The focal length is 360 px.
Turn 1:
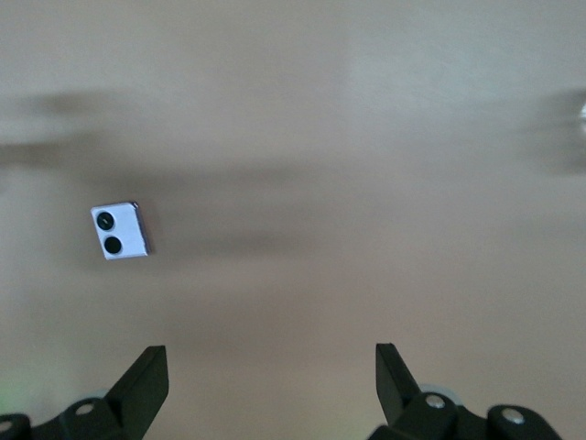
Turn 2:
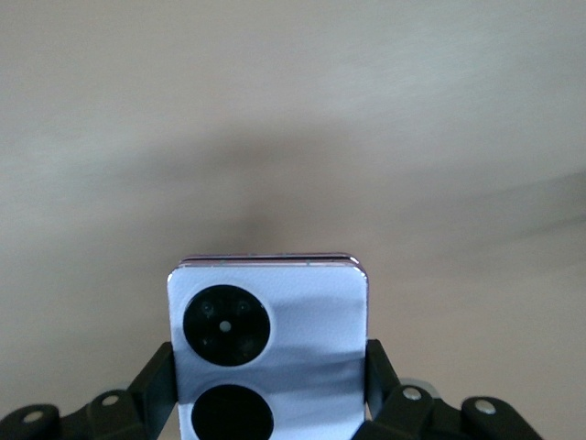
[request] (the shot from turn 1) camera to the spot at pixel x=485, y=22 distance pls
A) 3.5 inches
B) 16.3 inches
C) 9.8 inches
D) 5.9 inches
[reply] B
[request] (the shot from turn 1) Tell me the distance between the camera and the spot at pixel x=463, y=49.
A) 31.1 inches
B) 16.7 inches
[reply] B
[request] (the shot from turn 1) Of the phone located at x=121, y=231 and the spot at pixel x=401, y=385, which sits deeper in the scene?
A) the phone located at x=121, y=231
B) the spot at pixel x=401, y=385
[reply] A
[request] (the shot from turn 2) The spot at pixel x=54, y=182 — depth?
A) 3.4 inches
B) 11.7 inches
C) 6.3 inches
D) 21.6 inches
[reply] B
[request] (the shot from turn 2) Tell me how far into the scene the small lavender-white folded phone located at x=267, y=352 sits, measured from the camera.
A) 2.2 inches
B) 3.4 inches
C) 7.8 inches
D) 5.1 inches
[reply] D
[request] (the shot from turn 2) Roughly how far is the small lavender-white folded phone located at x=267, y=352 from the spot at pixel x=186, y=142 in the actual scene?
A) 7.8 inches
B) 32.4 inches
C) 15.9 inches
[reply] A
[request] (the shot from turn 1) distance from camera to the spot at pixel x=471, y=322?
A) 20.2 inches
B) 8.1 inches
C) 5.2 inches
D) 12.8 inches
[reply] A
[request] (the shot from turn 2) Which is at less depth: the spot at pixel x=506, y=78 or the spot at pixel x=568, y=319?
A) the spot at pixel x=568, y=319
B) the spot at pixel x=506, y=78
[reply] B
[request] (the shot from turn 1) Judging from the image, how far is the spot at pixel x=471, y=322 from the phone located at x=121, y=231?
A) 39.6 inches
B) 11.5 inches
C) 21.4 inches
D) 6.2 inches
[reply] C
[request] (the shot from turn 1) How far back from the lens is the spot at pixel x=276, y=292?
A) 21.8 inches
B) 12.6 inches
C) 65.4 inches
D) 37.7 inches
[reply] A
